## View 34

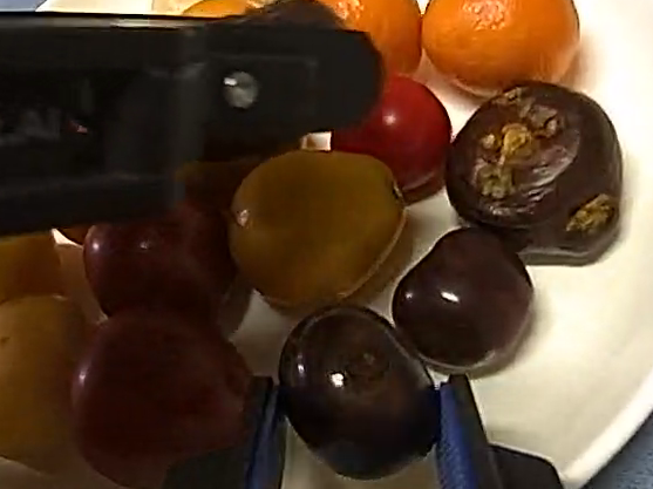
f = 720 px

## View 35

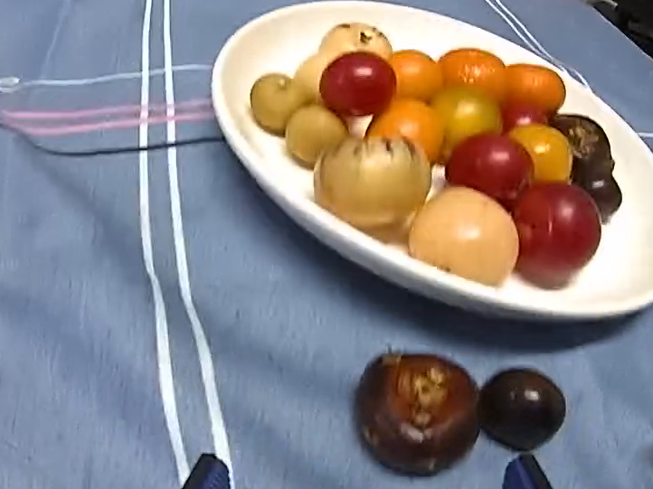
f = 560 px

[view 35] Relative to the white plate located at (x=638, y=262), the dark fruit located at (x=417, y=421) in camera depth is closer.
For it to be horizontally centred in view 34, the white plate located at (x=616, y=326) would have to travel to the left.
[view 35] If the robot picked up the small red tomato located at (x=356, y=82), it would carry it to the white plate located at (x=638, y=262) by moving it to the right in the frame.
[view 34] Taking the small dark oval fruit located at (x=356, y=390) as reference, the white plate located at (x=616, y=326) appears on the right side in the photo.
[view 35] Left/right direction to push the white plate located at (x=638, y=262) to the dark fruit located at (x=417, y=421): left.
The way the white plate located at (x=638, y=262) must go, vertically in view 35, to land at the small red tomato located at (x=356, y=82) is up.
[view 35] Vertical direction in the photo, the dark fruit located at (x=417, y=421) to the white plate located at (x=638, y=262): up.
